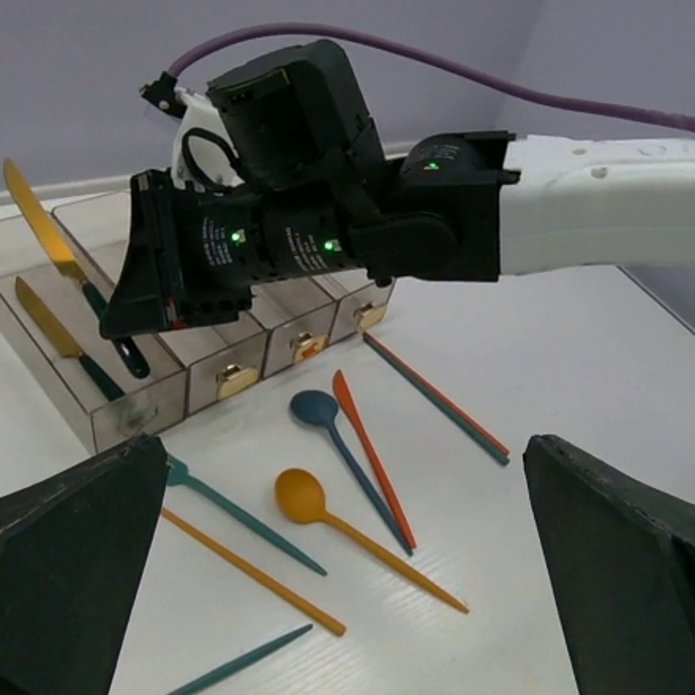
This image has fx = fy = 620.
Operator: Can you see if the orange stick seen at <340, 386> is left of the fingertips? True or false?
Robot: True
